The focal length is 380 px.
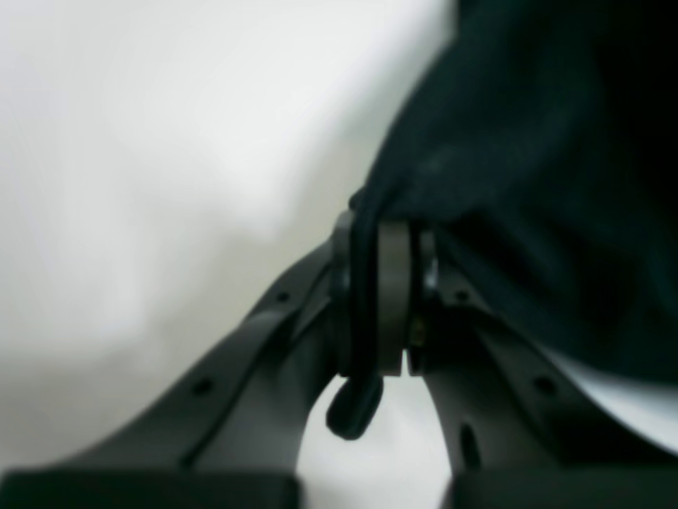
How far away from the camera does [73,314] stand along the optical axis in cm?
20.8

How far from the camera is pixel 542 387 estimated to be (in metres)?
0.059

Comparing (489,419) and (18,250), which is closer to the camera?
(489,419)

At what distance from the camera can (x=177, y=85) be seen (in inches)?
8.51

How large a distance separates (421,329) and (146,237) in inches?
6.34

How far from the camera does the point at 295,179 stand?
0.184 meters

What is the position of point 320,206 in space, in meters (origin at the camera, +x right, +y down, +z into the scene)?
(-0.008, -0.022, 0.177)

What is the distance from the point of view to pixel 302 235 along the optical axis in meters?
0.177

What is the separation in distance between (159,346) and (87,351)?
4.2cm

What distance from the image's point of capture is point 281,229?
0.595 ft

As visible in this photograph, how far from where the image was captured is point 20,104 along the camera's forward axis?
249 millimetres

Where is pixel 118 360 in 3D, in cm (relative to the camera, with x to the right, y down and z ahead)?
(-10.5, 5.1, 19.4)

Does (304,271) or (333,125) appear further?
(333,125)

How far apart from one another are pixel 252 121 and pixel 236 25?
59 mm

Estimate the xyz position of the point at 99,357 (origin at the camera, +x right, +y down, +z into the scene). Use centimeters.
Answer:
(-11.6, 5.0, 19.8)

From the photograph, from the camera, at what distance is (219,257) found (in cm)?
18.9

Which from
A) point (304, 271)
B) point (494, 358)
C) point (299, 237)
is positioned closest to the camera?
point (494, 358)

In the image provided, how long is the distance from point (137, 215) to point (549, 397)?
207 mm

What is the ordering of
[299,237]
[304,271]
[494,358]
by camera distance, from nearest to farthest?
[494,358] → [304,271] → [299,237]

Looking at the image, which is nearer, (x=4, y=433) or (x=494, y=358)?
(x=494, y=358)

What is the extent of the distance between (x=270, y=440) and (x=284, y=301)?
2.9 centimetres

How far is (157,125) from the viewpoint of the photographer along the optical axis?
21.5 cm

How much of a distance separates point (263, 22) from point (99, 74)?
10.3cm
